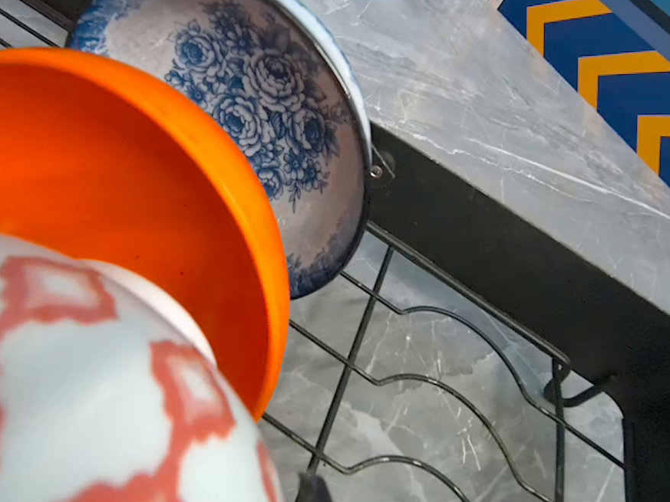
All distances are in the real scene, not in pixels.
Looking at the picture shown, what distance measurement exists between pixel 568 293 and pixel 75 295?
218 mm

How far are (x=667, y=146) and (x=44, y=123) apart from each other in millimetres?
562

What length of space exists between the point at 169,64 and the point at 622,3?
1.655ft

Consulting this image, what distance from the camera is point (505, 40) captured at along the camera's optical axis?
0.508 meters

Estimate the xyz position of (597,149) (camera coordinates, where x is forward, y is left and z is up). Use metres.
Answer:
(0.455, -0.215, 0.081)

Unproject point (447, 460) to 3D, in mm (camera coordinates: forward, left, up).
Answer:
(229, -44, -81)

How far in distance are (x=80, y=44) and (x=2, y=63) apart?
6.9 centimetres

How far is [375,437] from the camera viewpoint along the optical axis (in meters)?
0.219

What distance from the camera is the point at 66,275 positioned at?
64 millimetres

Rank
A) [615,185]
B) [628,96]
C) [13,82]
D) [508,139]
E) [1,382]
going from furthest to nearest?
[628,96], [615,185], [508,139], [13,82], [1,382]

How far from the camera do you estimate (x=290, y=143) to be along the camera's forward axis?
208mm

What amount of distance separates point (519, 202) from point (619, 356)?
13.6 centimetres

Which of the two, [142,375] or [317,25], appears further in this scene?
[317,25]

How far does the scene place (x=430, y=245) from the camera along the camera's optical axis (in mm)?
244

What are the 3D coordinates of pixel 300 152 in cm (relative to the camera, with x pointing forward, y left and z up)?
(20.5, 1.5, 3.8)

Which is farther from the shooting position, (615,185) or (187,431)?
(615,185)

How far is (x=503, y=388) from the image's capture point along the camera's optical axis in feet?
0.871

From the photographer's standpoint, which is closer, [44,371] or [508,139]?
[44,371]

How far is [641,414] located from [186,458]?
0.250 metres

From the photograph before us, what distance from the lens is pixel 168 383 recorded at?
6.0cm

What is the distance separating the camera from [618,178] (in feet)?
1.438

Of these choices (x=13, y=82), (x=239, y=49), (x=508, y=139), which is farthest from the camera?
(x=508, y=139)

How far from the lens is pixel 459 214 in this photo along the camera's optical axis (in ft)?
0.753
